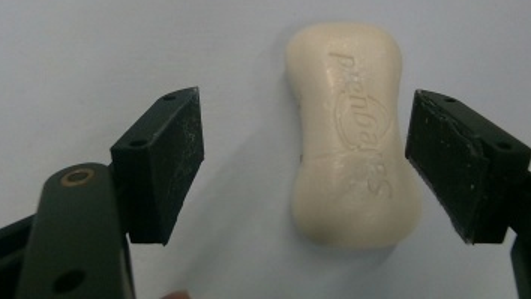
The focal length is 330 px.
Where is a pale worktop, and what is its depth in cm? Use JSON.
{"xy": [80, 14], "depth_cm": 16.0}
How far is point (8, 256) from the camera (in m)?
0.062
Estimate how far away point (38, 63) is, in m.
0.152
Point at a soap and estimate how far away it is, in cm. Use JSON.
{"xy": [351, 137], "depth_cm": 12.4}
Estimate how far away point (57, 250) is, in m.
0.053
